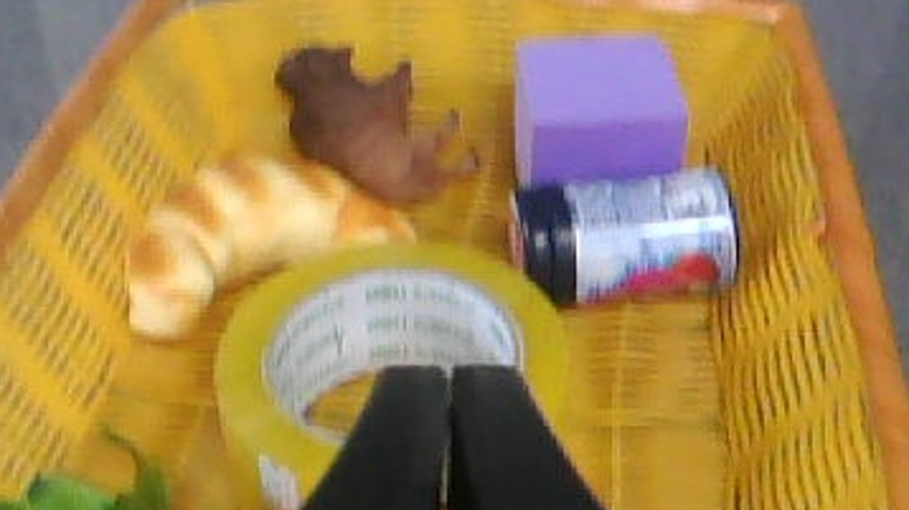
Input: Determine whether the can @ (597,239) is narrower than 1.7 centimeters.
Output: no
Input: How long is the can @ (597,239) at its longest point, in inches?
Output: 3.2 inches
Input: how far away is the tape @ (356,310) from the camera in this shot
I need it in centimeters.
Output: 42.0 centimeters
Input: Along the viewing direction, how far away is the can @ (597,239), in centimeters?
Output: 44.3 centimeters
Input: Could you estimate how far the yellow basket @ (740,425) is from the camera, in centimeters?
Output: 41.1 centimeters
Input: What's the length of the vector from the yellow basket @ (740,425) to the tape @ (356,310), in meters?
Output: 0.132 meters
